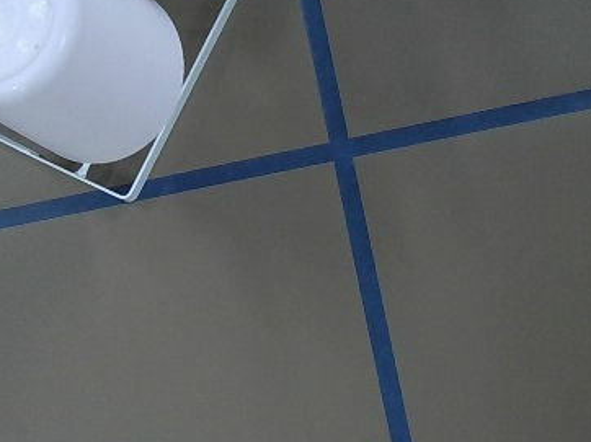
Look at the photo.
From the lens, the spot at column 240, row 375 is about 383 millimetres away.
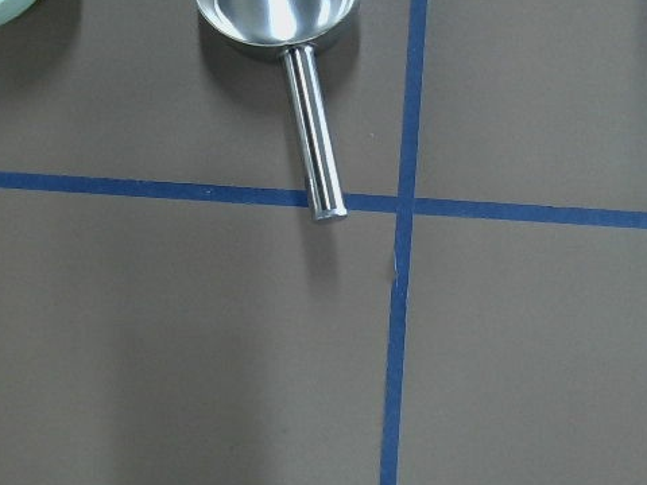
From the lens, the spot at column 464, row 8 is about 378 millimetres away.
